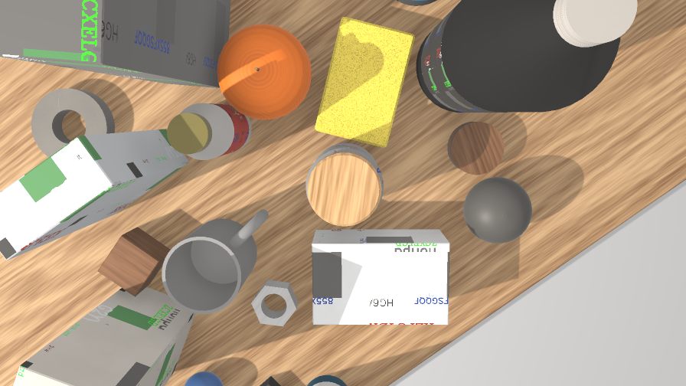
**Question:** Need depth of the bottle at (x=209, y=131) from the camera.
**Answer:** 42.9 centimetres

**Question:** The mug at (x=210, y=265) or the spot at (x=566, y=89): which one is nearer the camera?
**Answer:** The spot at (x=566, y=89)

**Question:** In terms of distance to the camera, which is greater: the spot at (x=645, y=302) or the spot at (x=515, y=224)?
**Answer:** The spot at (x=645, y=302)

